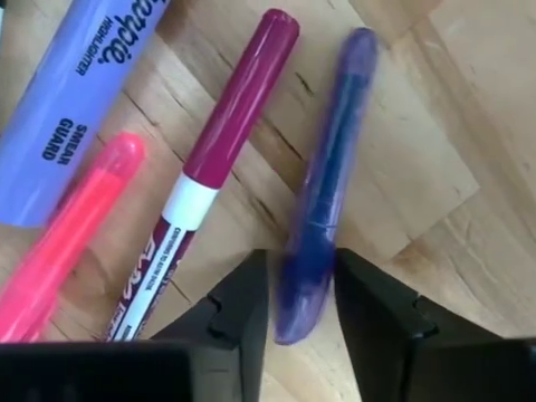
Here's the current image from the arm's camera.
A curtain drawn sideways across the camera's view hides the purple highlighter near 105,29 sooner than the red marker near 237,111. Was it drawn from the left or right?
left
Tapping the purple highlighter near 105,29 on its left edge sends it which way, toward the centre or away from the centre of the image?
toward the centre
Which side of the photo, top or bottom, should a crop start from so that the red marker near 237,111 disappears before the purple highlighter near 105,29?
bottom
